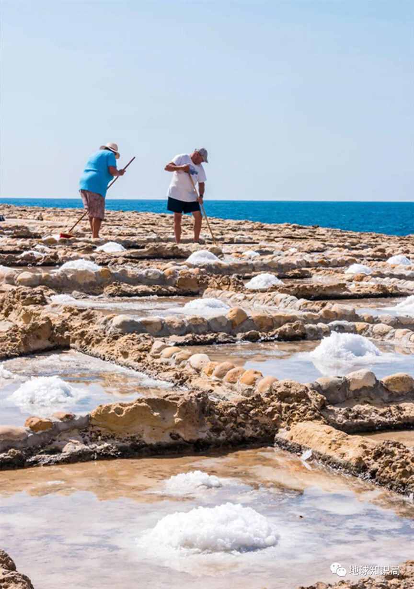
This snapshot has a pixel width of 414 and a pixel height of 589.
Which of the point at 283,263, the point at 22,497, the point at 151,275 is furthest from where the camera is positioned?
the point at 283,263

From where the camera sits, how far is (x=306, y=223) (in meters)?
63.9

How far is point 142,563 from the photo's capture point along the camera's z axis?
266 cm

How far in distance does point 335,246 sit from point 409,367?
11.2 meters

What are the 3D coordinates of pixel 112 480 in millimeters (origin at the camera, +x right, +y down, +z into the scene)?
(-340, 670, 3486)

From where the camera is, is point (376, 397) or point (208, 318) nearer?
point (376, 397)

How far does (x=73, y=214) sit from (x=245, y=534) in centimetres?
2395

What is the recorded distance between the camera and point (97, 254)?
1247 cm

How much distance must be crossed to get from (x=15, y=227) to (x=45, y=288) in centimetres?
878

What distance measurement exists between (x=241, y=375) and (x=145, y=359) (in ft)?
2.97

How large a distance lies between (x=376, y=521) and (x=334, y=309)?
15.2 ft

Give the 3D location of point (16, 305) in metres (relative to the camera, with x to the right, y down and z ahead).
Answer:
(-1.48, 0.09, 7.51)

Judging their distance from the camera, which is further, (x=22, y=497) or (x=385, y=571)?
(x=22, y=497)

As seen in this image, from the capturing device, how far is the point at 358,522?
3031 mm

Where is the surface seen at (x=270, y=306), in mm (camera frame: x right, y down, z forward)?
(574, 103, 8695)

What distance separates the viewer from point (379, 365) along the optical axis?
18.9 feet

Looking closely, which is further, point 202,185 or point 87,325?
point 202,185

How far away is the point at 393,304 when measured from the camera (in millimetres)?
9336

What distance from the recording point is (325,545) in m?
2.81

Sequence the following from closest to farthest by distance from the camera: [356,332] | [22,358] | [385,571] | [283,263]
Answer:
[385,571], [22,358], [356,332], [283,263]

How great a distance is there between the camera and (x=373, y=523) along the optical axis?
302cm

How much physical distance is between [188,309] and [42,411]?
363 cm

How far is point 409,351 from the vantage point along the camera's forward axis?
6398 mm
